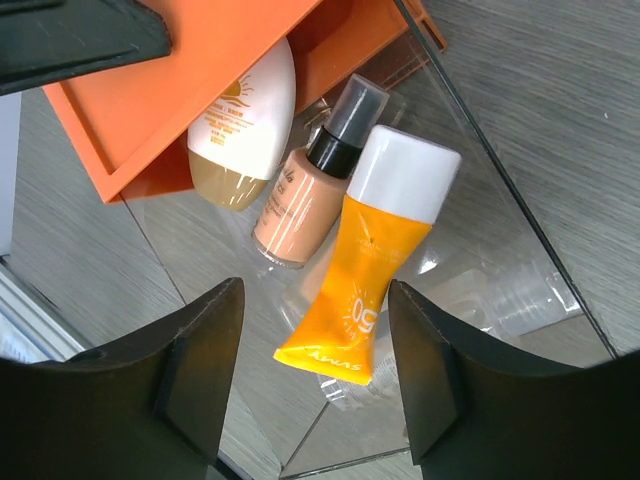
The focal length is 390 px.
1. Checking: how far is the spot at (110,431) from my camera right now? [mm] Reply in plain English.
The spot at (110,431) appears at a camera distance of 59 mm.
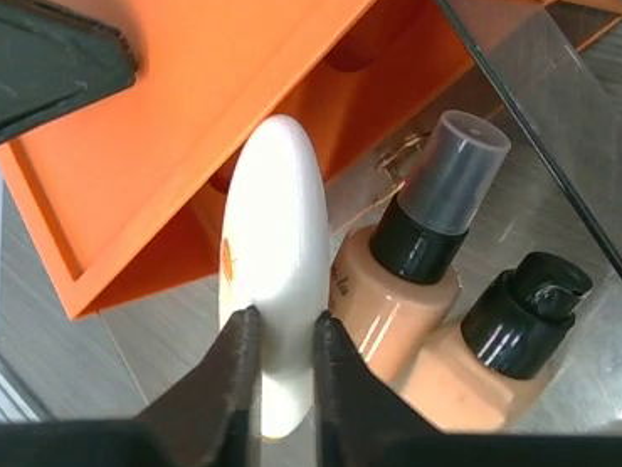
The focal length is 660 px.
2. Checking: how far is the spot at (118,314) from my camera right now? [mm] Reply in plain English.
The spot at (118,314) appears at a camera distance of 474 mm.
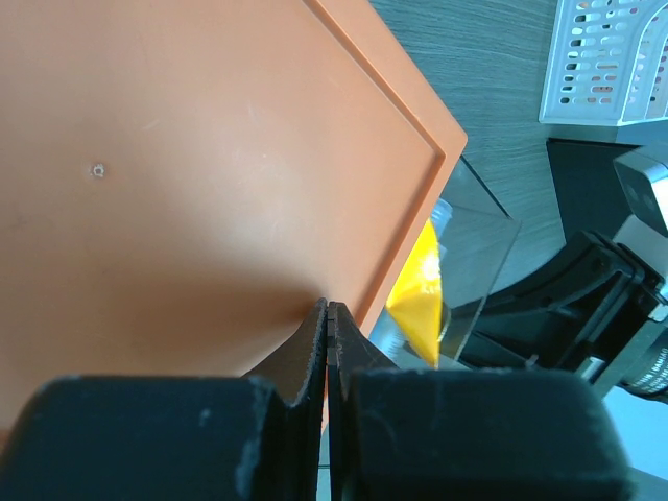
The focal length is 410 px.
3. Checking: how far is the spot at (600,390) from my camera right now? [mm] Reply in plain English.
The spot at (600,390) appears at a camera distance of 223 mm.
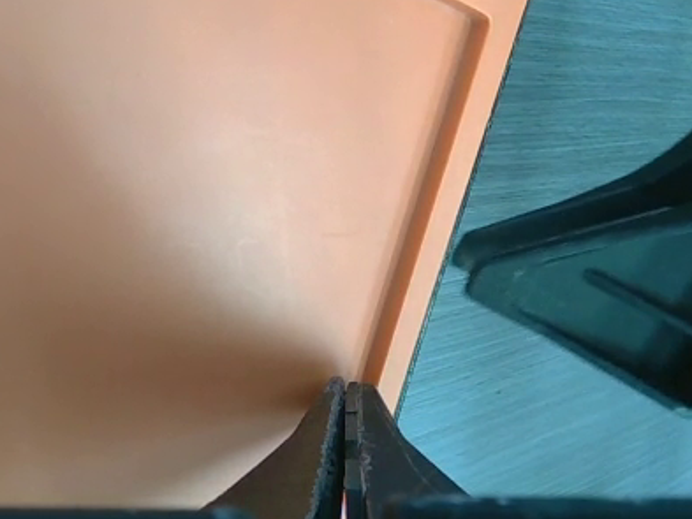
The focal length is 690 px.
4. Checking: how far is the spot at (2,414) from my camera right now? [mm] Reply in plain English.
The spot at (2,414) appears at a camera distance of 95 mm.
